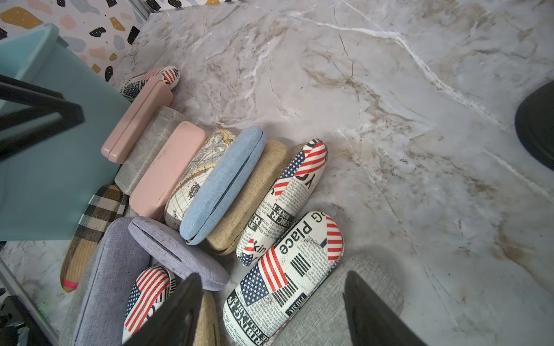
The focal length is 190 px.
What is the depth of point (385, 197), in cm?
22.9
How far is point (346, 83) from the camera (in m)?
0.297
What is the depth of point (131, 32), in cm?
61.8
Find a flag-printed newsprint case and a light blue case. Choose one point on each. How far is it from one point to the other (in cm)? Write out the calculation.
Flag-printed newsprint case: pixel (285, 276), depth: about 20.3 cm
Light blue case: pixel (229, 174), depth: about 23.0 cm
Offset across the image: about 11.8 cm
Depth offset = 23.0 - 20.3 = 2.7 cm
Total distance = sqrt(offset across the image^2 + depth offset^2) = sqrt(11.8^2 + 2.7^2) = 12.1 cm
